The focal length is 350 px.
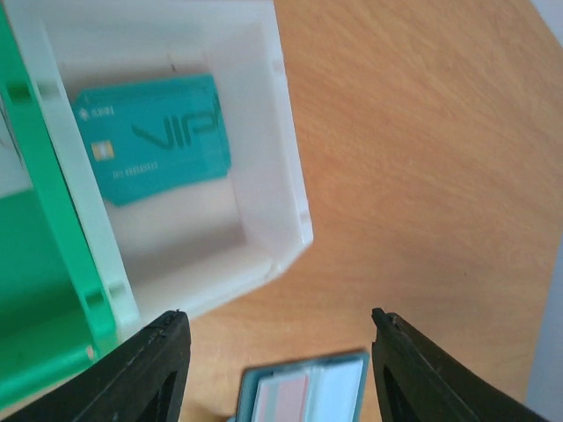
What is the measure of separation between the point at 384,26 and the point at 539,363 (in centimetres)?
74.6

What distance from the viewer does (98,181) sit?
0.669 ft

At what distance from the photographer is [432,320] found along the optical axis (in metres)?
0.456

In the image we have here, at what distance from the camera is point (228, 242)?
0.269 metres

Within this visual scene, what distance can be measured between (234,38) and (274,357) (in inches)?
10.36

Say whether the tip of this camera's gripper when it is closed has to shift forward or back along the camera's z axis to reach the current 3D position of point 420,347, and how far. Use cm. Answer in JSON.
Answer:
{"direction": "back", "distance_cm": 2.4}

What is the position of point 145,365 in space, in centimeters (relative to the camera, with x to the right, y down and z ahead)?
(-2.8, 3.3, 7.1)

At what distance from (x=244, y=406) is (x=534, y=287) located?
0.614 meters

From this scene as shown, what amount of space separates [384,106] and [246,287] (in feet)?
0.781

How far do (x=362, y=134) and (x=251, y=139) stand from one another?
0.160 m

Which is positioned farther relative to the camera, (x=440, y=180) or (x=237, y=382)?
(x=440, y=180)

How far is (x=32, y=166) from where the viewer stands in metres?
0.134

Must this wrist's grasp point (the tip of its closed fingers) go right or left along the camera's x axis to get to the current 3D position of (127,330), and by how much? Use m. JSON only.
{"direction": "left", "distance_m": 0.071}

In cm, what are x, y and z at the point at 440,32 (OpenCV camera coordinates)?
(18.6, -20.2, 39.3)

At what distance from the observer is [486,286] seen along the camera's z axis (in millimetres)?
530

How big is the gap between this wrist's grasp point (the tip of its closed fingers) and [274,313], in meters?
0.221

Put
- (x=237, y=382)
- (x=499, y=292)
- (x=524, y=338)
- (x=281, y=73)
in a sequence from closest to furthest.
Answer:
(x=281, y=73)
(x=237, y=382)
(x=499, y=292)
(x=524, y=338)

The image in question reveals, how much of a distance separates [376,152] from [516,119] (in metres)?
0.318

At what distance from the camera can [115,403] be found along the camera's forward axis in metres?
0.061

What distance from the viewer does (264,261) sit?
9.74 inches

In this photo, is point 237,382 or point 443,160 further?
point 443,160

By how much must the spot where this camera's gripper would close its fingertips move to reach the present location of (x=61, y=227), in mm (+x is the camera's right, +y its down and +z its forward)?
(-90, -26, 46)

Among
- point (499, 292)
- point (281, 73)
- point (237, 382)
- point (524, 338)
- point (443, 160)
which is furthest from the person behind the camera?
point (524, 338)

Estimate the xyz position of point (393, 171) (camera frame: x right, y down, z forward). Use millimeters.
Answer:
(126, -40, 376)

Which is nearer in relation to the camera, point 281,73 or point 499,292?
point 281,73

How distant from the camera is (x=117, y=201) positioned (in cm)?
21.4

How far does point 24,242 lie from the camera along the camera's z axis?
198 mm
